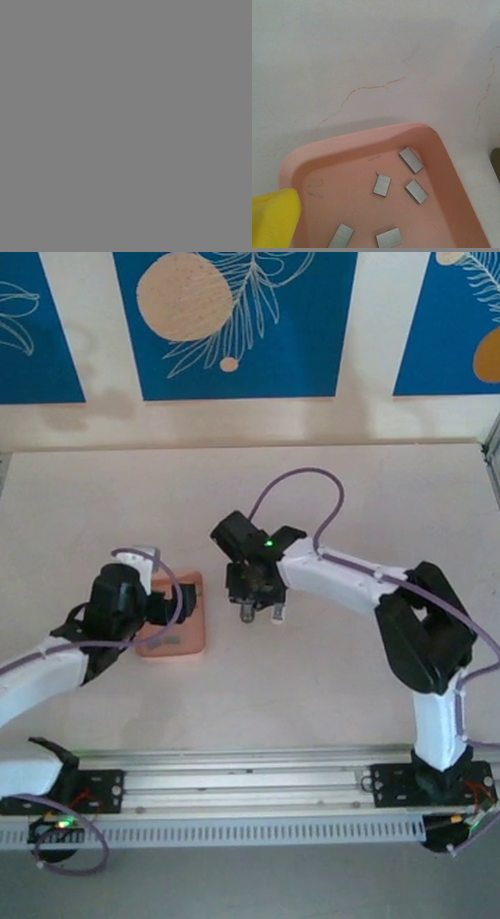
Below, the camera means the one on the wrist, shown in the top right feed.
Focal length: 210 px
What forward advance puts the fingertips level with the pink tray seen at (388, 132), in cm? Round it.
9 cm.
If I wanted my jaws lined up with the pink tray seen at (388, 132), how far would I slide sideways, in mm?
11 mm left.
